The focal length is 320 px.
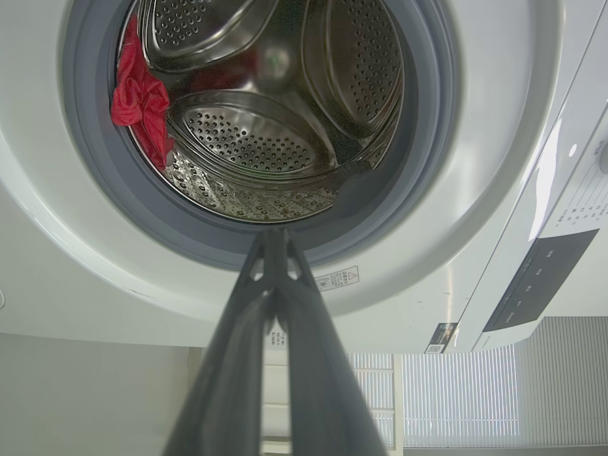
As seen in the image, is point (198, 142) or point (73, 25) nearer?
point (73, 25)

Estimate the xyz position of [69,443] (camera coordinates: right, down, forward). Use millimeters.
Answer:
(-542, 503, 689)

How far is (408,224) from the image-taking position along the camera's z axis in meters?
0.346

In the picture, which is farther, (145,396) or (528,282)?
(145,396)

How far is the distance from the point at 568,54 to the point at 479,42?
0.214ft

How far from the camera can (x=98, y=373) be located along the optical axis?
2.656 feet

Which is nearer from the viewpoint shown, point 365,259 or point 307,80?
point 365,259

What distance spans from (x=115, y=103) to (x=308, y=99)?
15.63 inches

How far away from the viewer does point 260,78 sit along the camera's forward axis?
0.607 metres

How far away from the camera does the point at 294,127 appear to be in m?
0.672

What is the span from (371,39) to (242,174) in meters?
0.377

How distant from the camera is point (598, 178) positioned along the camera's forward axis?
0.311 metres

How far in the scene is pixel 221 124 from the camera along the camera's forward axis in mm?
662

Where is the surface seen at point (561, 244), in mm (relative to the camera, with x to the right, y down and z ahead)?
(280, 18, 361)

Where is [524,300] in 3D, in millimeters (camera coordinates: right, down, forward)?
(270, 89, 408)

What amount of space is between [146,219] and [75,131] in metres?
0.108

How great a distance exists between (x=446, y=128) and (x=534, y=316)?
0.305 metres

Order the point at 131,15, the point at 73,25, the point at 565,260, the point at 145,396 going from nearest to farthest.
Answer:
the point at 73,25
the point at 131,15
the point at 565,260
the point at 145,396

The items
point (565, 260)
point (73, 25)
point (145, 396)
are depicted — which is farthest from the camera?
point (145, 396)

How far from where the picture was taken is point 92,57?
0.244 metres

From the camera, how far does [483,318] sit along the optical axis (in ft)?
1.362

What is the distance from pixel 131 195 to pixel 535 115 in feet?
1.238

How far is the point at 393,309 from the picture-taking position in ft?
1.296
